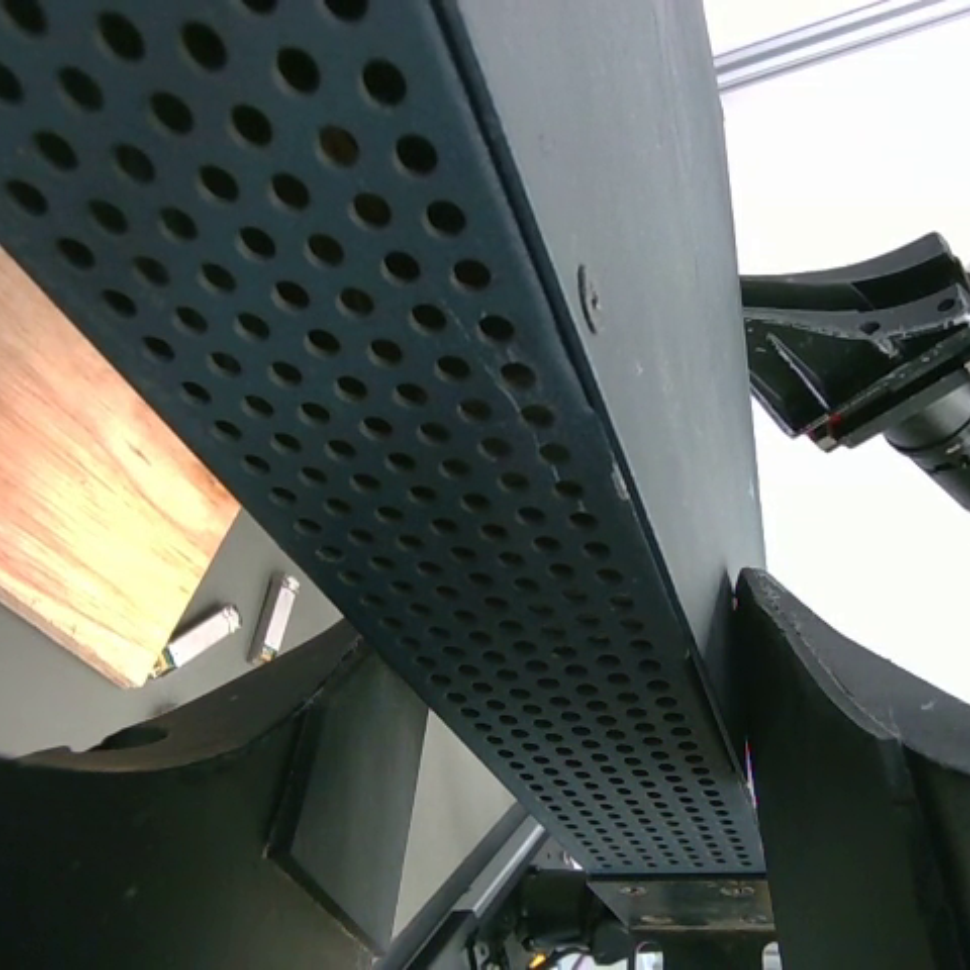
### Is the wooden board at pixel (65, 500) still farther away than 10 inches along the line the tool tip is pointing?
No.

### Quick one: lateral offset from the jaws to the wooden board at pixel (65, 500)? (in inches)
9.0 left

